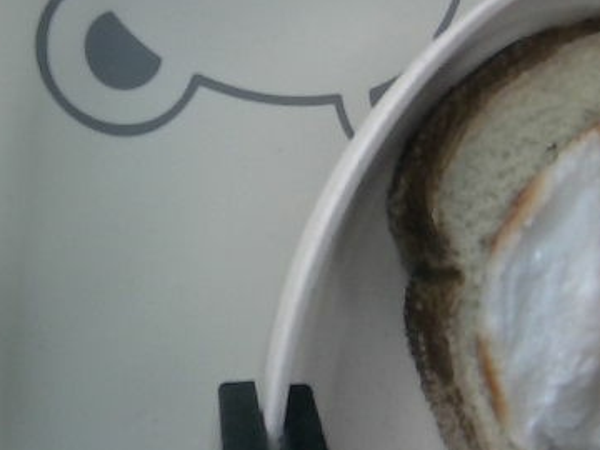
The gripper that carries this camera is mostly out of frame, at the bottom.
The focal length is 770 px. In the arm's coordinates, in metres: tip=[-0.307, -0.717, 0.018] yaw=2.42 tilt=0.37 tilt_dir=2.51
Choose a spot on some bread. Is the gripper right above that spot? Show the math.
Bread: at (562, 80)
Where the gripper would land: (221, 395)
Gap right in the picture ≈ 0.071 m
Gap up in the picture ≈ 0.073 m
Picture right, in the arm's axes = (cos(yaw), sin(yaw)) = (cos(2.42), sin(2.42)) = (-0.751, 0.661)
Picture up, in the arm's axes = (-sin(yaw), cos(yaw)) = (-0.661, -0.751)
Move = gap right × picture right + gap up × picture up = 0.071 × (-0.751, 0.661) + 0.073 × (-0.661, -0.751) = (-0.102, -0.008) m
Target = tip + move = (-0.307, -0.717) + (-0.102, -0.008) = (-0.409, -0.725) m
Length of the move = √((-0.102)² + (-0.008)²) = 0.102 m
Lined up (within 0.02 m)? 0.102 ≥ 0.02, so no
